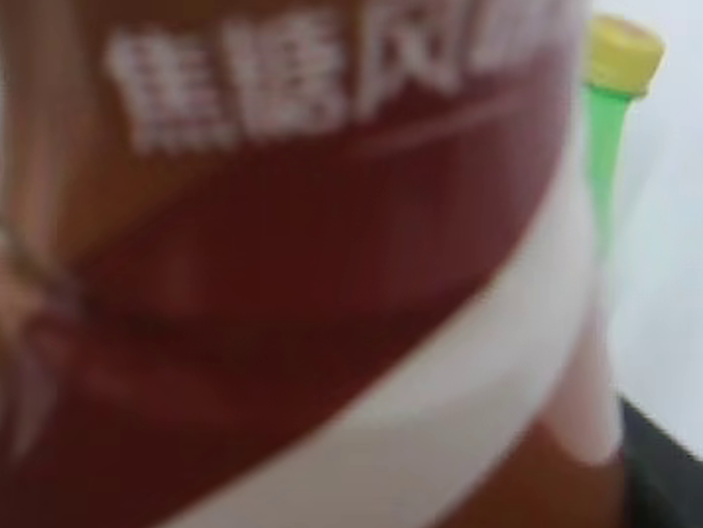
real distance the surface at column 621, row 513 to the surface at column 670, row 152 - 39cm
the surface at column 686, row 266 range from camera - 45cm
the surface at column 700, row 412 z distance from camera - 45cm
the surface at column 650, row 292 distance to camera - 45cm
